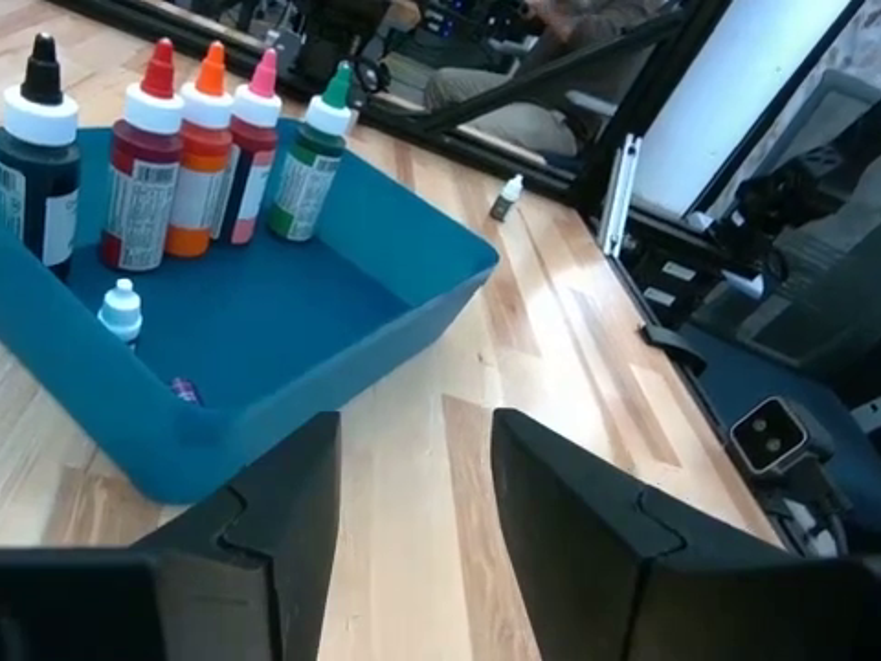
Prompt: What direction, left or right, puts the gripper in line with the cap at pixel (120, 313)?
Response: left

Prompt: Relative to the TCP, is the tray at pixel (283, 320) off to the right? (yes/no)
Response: no

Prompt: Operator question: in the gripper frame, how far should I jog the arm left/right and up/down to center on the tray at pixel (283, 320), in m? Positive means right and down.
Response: [-0.062, 0.057]

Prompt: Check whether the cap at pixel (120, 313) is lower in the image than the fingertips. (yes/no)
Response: no

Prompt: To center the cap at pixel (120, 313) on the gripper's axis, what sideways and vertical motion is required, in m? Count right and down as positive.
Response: [-0.115, 0.021]

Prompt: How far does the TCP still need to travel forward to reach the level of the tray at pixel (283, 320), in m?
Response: 0.242

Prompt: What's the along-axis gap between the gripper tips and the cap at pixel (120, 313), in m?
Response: 0.142

